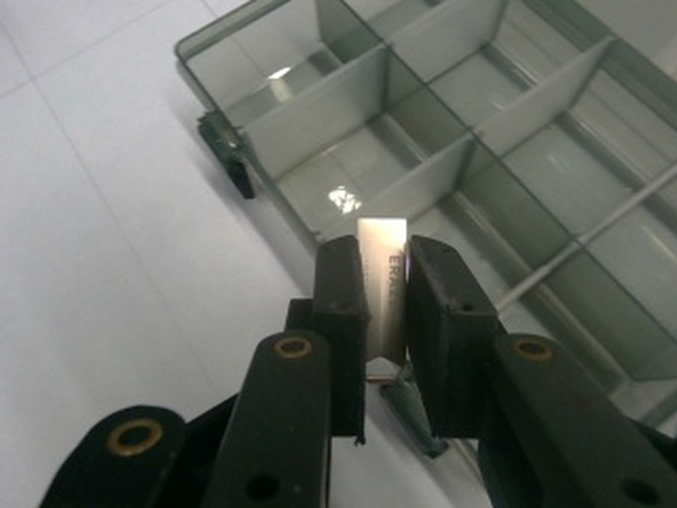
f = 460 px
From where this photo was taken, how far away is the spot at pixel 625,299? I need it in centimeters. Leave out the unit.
13.0
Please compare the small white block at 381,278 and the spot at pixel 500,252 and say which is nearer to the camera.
small white block at 381,278
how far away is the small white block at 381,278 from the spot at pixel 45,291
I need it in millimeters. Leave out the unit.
160
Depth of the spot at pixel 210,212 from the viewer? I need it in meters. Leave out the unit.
0.195
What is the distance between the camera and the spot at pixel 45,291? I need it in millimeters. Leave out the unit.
189
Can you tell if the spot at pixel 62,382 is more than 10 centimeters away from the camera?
Yes
